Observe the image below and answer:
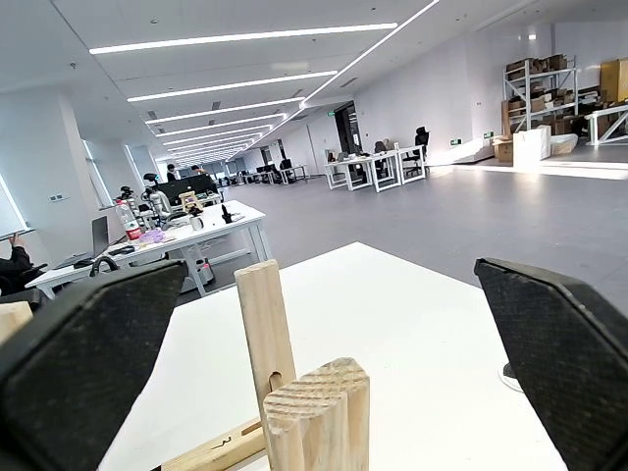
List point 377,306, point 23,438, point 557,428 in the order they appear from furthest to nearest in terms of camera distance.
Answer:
point 377,306 → point 557,428 → point 23,438

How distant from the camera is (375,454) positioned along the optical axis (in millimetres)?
327

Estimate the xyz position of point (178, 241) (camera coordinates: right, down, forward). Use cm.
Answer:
(-89.4, -5.0, 178.8)

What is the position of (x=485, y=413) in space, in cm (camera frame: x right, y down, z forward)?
(18.0, 18.6, 34.0)

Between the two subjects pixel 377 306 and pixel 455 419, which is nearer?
pixel 455 419

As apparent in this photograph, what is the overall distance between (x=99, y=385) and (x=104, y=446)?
1.7 centimetres

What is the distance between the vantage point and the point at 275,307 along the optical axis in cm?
26.2

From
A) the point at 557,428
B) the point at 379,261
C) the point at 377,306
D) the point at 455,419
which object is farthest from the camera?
the point at 379,261

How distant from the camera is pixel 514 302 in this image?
0.078m

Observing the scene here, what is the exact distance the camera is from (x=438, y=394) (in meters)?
0.379

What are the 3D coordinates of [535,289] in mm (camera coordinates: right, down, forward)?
(48, 9, 70)

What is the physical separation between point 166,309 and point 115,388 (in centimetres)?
2.5

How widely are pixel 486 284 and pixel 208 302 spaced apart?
2.779 feet

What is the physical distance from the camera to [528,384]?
75mm

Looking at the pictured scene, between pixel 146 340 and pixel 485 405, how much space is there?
1.279ft

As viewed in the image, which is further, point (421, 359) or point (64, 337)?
point (421, 359)

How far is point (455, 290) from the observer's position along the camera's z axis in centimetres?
59.6

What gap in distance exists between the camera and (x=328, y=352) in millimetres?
512

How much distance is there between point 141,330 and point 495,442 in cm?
36.6

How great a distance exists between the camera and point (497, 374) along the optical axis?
386 millimetres

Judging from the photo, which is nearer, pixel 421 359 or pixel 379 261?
pixel 421 359

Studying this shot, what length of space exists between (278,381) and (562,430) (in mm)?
236

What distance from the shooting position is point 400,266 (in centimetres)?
75.6
